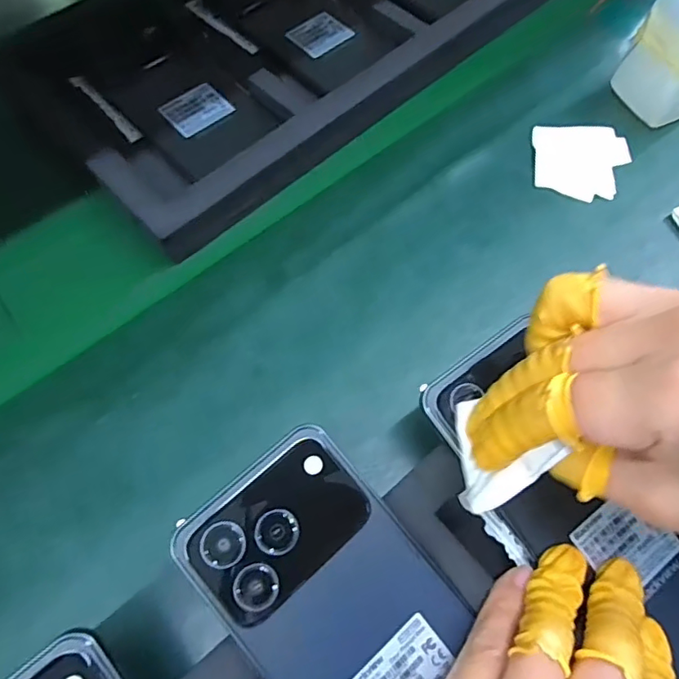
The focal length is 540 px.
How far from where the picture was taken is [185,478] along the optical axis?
278 mm

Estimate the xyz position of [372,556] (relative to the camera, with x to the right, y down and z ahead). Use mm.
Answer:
(13, 89, 223)

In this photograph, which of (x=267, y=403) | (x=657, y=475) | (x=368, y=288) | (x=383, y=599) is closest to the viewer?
(x=657, y=475)

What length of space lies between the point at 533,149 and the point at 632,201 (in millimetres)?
73

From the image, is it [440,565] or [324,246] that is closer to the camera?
[440,565]

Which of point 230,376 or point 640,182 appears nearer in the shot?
point 230,376

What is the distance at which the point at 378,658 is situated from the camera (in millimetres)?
214

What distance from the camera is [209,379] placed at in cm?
29.8

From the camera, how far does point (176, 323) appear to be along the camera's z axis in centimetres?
31.3

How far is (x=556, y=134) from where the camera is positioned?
361mm

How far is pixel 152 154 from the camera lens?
13.94 inches

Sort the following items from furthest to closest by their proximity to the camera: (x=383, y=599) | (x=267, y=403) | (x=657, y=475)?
(x=267, y=403), (x=383, y=599), (x=657, y=475)

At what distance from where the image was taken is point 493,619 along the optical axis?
0.209 metres

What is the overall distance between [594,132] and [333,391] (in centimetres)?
25.5

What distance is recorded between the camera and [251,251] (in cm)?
33.1

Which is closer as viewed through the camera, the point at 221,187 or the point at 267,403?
the point at 267,403

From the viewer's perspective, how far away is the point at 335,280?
0.324 metres

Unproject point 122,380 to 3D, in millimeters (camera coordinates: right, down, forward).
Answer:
(-120, 22, 301)

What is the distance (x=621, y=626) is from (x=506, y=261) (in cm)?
20.1

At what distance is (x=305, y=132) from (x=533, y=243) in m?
0.162

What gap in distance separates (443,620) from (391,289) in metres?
0.175

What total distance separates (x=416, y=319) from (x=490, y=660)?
0.563ft

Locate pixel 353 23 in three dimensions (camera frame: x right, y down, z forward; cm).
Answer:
(1.0, -23.9, 40.0)
